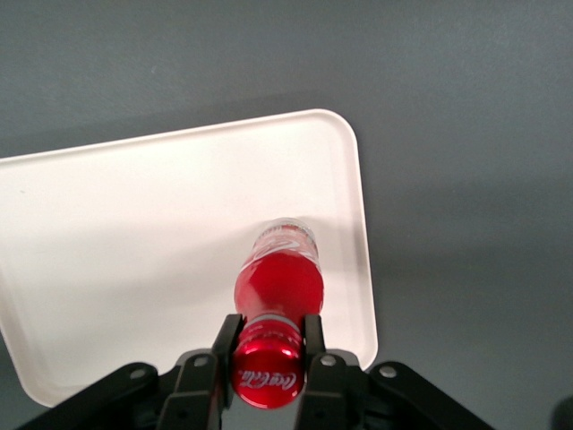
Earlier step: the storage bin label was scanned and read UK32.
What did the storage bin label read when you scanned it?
The storage bin label read UK32.
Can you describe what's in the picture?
A black gripper is holding a red Coca-Cola bottle over a white tray with rounded corners on a grey surface.
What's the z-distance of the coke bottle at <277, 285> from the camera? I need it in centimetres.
16.7
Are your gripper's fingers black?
Yes, the gripper's fingers are black.
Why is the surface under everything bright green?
It's actually grey.
